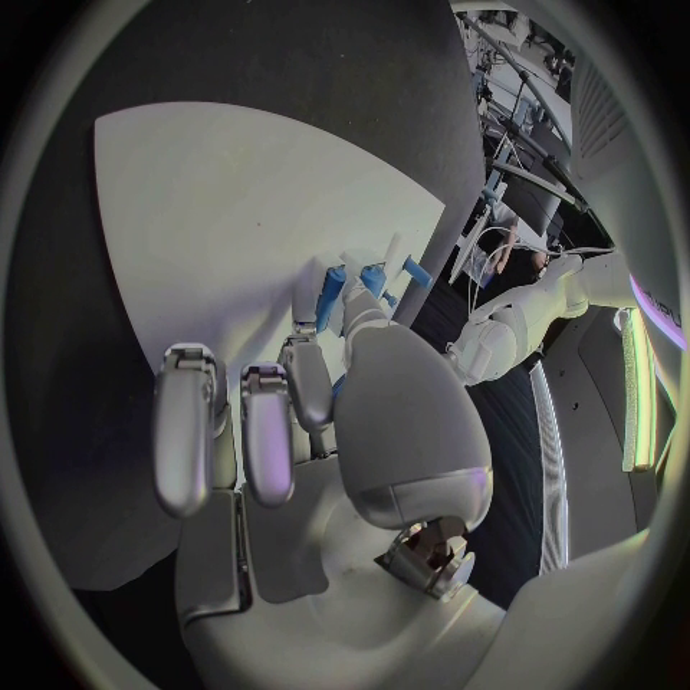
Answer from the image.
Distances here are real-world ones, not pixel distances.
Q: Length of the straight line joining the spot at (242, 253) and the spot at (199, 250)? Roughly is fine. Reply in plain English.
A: As the crow flies, the spot at (242, 253) to the spot at (199, 250) is 0.02 metres.
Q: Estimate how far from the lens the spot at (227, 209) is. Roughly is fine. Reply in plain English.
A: The spot at (227, 209) sits 0.07 metres from the camera.
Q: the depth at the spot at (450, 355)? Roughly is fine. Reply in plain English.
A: In this image, the depth of the spot at (450, 355) is roughly 0.33 metres.
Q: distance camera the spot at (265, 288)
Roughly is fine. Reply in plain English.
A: Relative to the camera, the spot at (265, 288) sits at a depth of 0.11 metres.
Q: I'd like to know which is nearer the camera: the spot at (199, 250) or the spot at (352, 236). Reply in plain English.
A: Comparing how far the spot at (199, 250) and the spot at (352, 236) are from the camera, the nearer is the spot at (199, 250).
